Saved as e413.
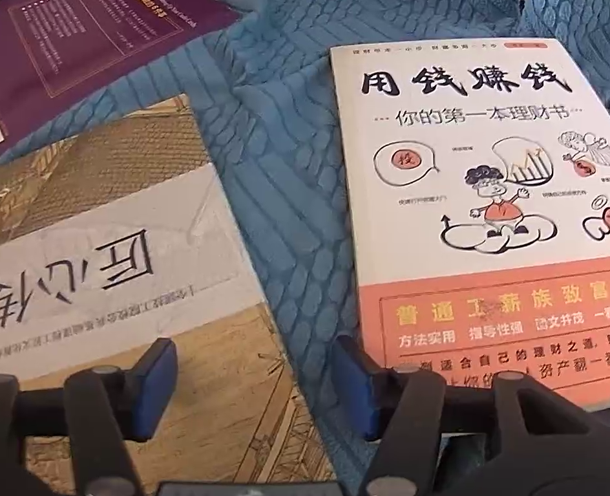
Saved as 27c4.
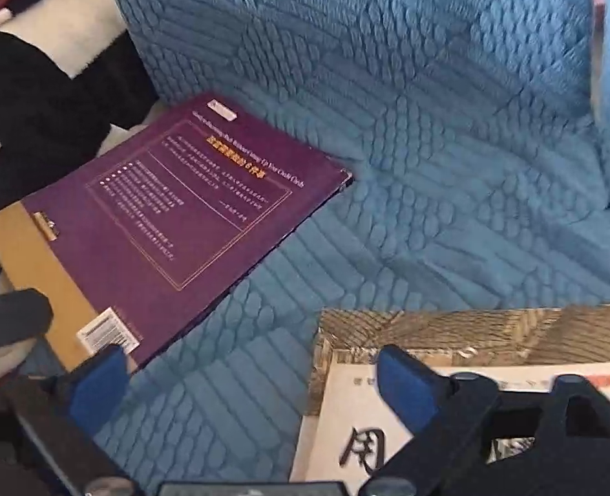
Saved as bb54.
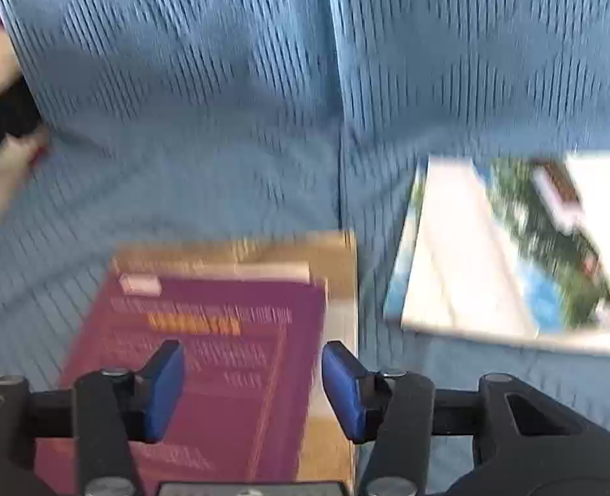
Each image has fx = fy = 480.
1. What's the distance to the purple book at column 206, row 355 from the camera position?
approx. 27.2 cm
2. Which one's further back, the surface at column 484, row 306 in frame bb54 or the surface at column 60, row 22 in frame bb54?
the surface at column 60, row 22 in frame bb54
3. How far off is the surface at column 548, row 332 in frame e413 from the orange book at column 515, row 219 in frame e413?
approx. 5.0 cm
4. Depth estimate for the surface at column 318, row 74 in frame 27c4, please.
approx. 33.7 cm
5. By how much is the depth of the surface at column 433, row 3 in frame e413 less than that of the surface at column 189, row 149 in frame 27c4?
5.5 cm
